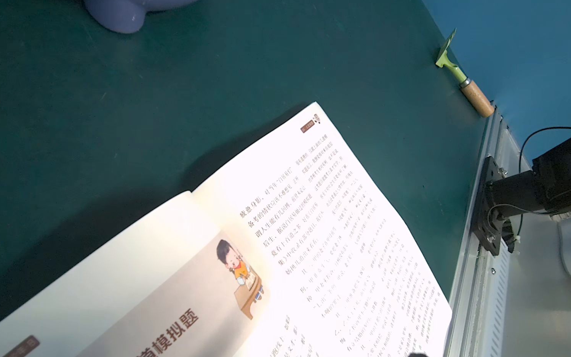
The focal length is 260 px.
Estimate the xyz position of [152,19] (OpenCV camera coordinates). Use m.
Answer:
(-0.097, -0.107, 0.195)

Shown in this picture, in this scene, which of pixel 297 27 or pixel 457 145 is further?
pixel 457 145

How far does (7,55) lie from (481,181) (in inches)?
22.27

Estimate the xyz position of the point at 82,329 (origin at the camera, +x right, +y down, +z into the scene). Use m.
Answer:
(-0.088, 0.061, 0.105)

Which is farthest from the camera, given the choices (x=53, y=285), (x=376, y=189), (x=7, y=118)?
(x=376, y=189)

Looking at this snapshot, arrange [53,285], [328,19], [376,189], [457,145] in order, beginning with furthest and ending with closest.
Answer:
[457,145], [328,19], [376,189], [53,285]

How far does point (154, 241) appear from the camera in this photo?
0.128 metres

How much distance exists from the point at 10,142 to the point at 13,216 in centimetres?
3.6

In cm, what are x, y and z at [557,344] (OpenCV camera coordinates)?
(49.1, 28.1, 44.0)

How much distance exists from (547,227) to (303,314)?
2.310 ft

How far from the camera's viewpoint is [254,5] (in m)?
0.257

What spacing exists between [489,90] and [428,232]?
0.450 metres

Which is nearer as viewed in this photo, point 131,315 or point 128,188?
point 131,315

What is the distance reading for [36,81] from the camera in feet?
0.477

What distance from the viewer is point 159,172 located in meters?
0.165

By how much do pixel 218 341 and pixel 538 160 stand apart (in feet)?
1.641

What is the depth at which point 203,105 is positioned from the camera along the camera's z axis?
0.643 feet

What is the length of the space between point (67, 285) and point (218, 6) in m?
0.223

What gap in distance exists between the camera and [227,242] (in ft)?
0.494

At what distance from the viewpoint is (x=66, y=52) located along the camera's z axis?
0.158 m

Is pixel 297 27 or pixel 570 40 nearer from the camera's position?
pixel 297 27

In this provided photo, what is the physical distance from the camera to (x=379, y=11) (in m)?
0.402

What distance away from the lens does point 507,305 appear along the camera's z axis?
0.377 metres
